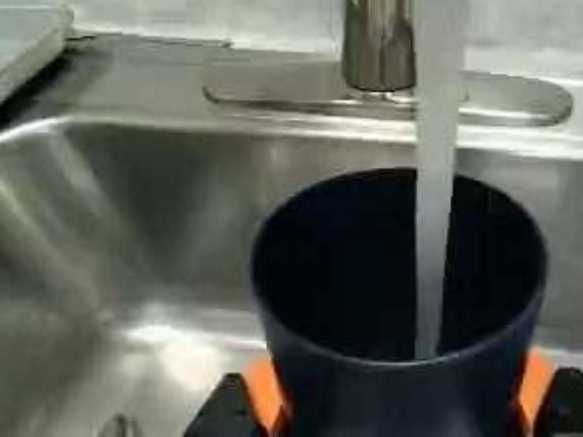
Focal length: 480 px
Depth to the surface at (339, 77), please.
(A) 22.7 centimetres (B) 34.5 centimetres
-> (B)
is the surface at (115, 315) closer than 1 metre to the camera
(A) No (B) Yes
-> (B)
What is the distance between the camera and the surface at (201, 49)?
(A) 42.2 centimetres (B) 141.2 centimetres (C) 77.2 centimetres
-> (A)
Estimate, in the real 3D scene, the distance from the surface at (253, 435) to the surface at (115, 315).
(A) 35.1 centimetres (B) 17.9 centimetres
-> (A)
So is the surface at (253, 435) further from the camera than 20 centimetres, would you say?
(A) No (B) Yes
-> (A)
